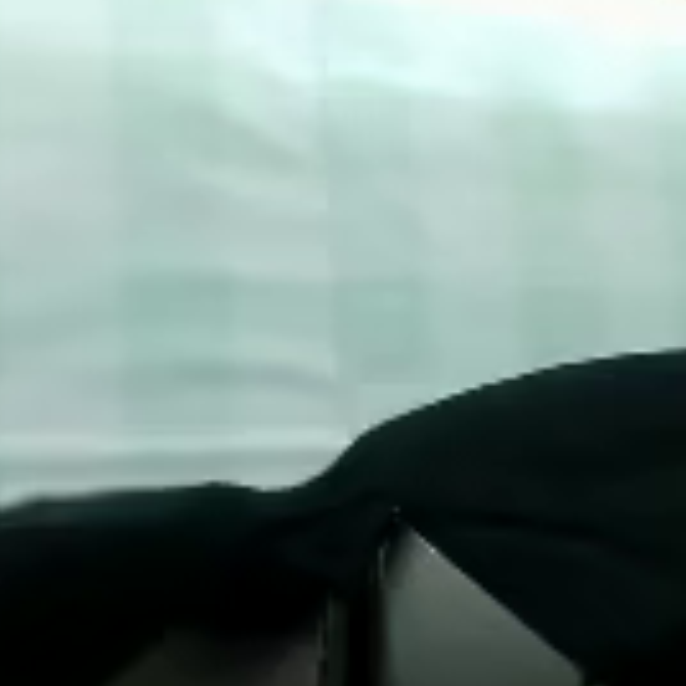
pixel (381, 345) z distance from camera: 43.0 cm
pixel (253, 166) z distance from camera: 42.3 cm
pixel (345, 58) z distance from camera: 44.5 cm
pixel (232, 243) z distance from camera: 41.4 cm
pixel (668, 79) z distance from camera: 50.6 cm
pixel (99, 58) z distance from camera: 40.8 cm
